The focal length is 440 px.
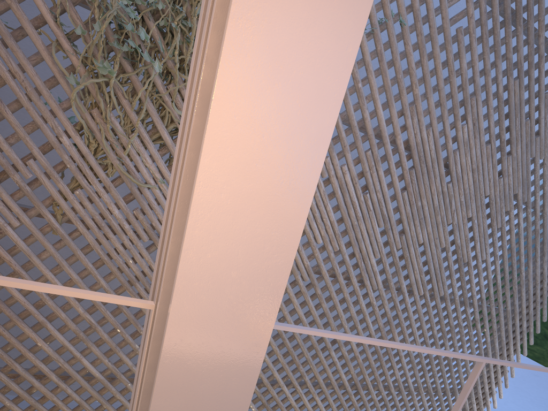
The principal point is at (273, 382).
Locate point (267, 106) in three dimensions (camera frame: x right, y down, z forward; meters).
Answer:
(-0.01, -0.31, 0.49)

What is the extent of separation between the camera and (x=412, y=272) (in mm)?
2863

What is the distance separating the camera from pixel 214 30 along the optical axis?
0.51m

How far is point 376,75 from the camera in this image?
86.0 inches

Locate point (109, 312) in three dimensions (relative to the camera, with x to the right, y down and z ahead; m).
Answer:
(-0.79, -0.33, 2.11)

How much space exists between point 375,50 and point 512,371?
2.95 metres

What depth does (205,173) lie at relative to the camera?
1.64ft

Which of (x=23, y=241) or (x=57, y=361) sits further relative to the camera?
(x=57, y=361)

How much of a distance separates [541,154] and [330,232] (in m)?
1.63

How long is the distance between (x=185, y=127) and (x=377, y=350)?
8.69 feet

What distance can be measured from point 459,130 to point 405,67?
1.35 metres

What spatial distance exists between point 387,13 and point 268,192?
7.00ft

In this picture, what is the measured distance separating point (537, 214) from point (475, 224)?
1.99 ft

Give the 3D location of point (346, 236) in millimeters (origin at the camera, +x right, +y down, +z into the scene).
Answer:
(643, -1293, 3906)

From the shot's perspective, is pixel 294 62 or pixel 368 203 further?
pixel 368 203

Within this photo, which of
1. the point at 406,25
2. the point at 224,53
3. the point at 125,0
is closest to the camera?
the point at 224,53

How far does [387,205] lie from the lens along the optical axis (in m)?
2.52

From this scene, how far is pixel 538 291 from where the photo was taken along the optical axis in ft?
11.8

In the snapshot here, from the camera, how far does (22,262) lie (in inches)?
123

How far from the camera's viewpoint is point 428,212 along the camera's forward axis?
269 centimetres

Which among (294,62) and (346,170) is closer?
(294,62)

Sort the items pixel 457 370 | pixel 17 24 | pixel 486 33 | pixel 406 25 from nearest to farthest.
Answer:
pixel 406 25 → pixel 486 33 → pixel 17 24 → pixel 457 370

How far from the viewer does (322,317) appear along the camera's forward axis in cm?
278
